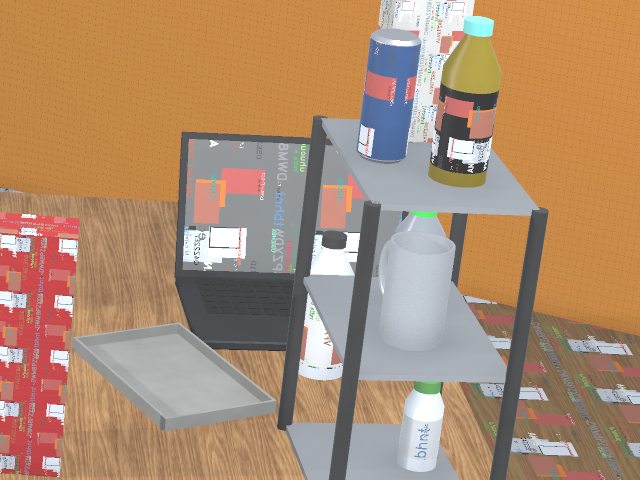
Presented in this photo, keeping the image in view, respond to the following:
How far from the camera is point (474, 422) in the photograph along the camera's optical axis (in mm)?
2644

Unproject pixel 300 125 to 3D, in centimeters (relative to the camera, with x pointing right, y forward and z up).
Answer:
(-4.2, 482.4, 24.9)

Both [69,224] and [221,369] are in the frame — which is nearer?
[69,224]

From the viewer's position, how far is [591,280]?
471.2cm

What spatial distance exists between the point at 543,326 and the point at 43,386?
2.47 metres

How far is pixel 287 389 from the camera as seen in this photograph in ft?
8.35

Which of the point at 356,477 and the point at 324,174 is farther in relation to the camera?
the point at 324,174

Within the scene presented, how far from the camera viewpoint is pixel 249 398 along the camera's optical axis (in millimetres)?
2629

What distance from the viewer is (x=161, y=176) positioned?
4.97 metres

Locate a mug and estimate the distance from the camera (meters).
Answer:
(415, 289), 2.312 meters

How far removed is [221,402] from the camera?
2.61m

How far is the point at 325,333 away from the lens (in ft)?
8.81

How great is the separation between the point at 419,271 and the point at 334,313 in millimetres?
143

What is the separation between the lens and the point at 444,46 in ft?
7.74

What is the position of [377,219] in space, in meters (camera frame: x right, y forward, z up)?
(0.057, 2.197, 0.020)

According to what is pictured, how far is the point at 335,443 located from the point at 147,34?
270.4cm

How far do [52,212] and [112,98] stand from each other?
72.48 inches

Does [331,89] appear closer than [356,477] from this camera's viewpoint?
No
